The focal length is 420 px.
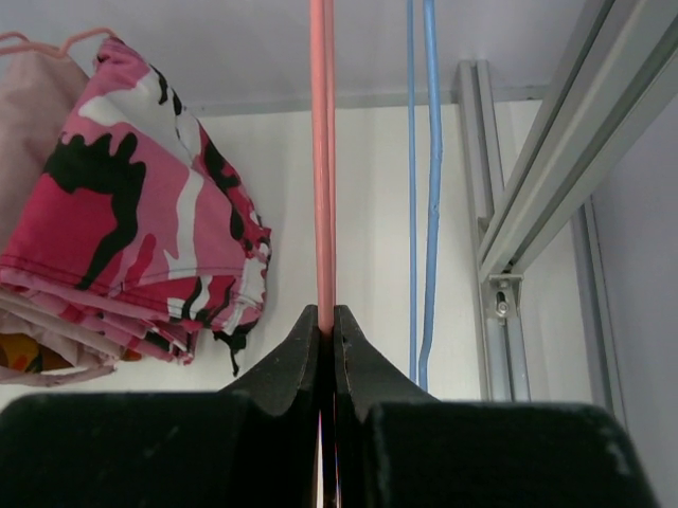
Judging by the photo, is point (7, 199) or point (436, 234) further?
point (436, 234)

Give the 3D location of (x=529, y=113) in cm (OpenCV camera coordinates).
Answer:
(26.4, -19.9, 57.1)

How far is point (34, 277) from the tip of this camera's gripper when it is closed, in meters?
0.24

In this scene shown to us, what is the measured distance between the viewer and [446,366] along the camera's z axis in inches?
18.95

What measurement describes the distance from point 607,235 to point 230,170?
17.58 inches

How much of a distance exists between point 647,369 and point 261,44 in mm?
588

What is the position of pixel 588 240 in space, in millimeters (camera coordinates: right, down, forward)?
(306, -21, 505)

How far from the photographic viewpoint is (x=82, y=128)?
1.050 feet

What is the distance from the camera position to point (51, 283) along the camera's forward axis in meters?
0.29

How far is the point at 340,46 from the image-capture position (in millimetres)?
549

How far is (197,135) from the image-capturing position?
42.7 cm

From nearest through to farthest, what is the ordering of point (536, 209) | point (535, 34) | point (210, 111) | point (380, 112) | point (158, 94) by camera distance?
point (536, 209)
point (158, 94)
point (535, 34)
point (380, 112)
point (210, 111)

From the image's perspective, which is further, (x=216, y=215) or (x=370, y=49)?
(x=370, y=49)

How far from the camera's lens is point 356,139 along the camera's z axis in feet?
1.98

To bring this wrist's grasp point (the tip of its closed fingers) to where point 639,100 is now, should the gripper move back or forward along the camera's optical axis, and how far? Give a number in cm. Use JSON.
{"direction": "forward", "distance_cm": 3.5}

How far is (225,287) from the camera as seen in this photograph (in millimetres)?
449

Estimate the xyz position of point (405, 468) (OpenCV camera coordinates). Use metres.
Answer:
(0.005, 0.016, 0.031)

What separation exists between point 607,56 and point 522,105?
1.473 feet

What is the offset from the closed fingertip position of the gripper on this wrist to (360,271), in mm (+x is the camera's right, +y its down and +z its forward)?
(32, -2, 386)

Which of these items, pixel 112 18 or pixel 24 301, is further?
pixel 112 18

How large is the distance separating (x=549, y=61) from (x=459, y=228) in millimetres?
263

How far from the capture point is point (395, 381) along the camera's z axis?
3.23 inches

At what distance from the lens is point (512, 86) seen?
1.930 feet

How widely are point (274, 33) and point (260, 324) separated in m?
0.38

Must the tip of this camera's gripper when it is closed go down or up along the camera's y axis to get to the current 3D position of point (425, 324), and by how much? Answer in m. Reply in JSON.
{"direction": "down", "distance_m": 0.061}

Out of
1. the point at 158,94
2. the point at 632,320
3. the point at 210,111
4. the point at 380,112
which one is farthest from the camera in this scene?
the point at 210,111

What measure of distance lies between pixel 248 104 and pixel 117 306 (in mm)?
428
